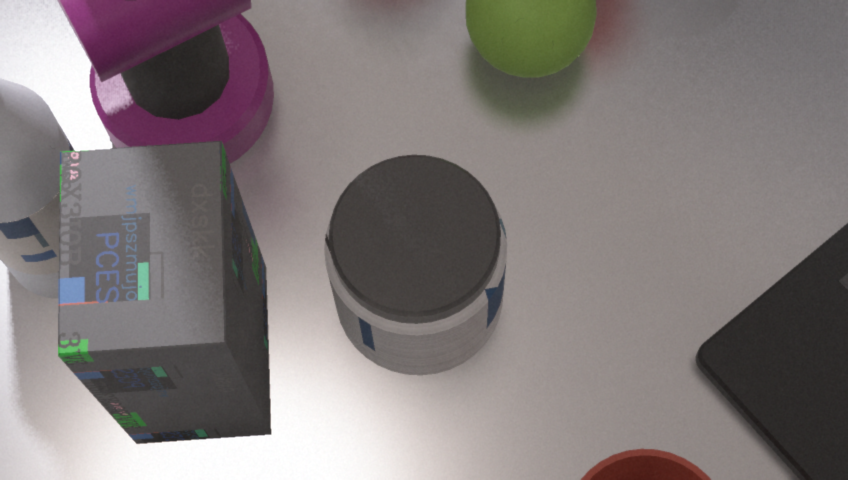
Q: Say the depth of the box @ (163,292).
a) 132.6 centimetres b) 268.6 centimetres c) 65.4 centimetres d) 32.3 centimetres
A: c
Q: Please report the distance between the lens and the jar @ (416,264).
a) 40.3 centimetres b) 73.1 centimetres
A: b
Q: need distance the box @ (163,292) to the jar @ (416,264)
a) 41.3 centimetres b) 73.9 centimetres c) 23.0 centimetres d) 12.9 centimetres
A: d
Q: how far pixel (525,255) from pixel (278,198)
a) 78.4 centimetres b) 13.4 centimetres c) 24.2 centimetres d) 43.5 centimetres
A: b
Q: is pixel (513,237) further away than 40 centimetres from cam
a) Yes b) No
A: a
